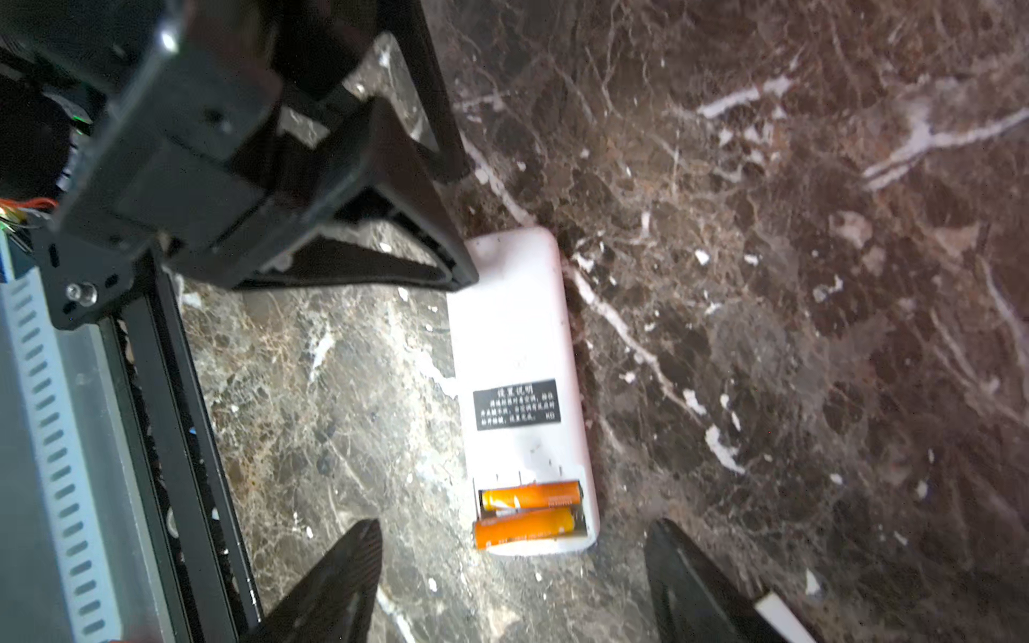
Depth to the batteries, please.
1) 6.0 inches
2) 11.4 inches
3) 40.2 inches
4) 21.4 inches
1)

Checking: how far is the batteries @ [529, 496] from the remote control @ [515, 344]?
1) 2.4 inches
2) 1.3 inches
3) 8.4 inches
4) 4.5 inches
1)

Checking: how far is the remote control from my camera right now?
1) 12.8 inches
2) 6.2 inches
2)

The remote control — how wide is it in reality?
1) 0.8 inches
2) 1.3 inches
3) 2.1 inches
3)

